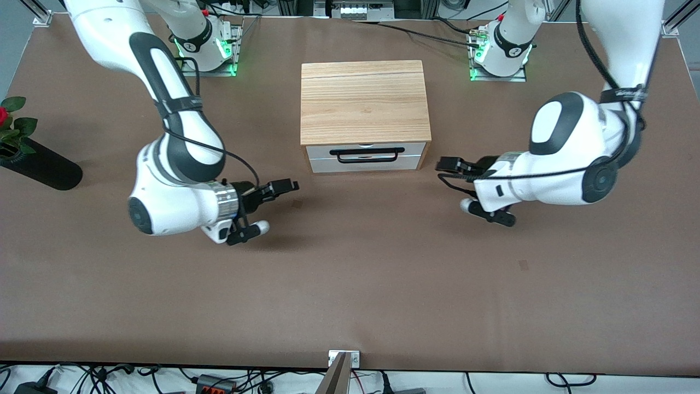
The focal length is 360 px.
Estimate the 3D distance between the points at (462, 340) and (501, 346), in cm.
10.3
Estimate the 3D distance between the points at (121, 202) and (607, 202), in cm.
151.9
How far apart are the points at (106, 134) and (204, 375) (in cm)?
84.3
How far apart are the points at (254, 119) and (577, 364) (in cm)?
120.6
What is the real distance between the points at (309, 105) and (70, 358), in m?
0.94
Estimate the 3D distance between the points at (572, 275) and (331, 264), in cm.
70.3
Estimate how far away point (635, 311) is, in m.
1.00
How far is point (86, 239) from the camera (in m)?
1.08
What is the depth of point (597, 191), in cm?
50.5
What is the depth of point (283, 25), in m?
1.34
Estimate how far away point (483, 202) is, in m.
0.64
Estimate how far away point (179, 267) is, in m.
1.05
